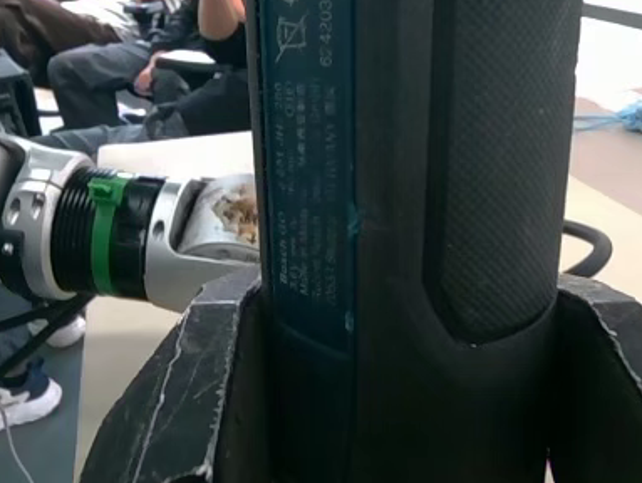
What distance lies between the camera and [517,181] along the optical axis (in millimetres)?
64

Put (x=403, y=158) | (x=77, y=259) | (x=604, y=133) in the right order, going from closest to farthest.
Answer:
(x=403, y=158) → (x=77, y=259) → (x=604, y=133)

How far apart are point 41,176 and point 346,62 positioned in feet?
0.821

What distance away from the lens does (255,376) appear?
0.076 metres

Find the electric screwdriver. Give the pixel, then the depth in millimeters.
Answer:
(406, 151), 62 millimeters

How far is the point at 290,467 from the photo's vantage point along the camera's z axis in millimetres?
81

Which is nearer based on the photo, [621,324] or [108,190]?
[621,324]

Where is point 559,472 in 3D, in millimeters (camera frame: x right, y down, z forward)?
(30, 29, 81)

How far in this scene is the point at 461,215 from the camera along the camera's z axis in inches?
2.51

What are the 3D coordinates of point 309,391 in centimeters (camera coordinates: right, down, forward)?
(-0.1, 1.7, 7.5)

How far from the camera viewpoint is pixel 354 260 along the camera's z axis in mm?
66

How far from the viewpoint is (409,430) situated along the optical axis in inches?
2.83

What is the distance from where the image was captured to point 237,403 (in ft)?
0.217

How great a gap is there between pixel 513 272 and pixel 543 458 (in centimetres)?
2.9

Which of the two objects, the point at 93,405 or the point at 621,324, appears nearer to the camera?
the point at 621,324

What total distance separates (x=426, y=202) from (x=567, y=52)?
0.020 metres

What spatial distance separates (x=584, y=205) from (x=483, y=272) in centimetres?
47.4

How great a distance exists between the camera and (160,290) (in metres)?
0.277
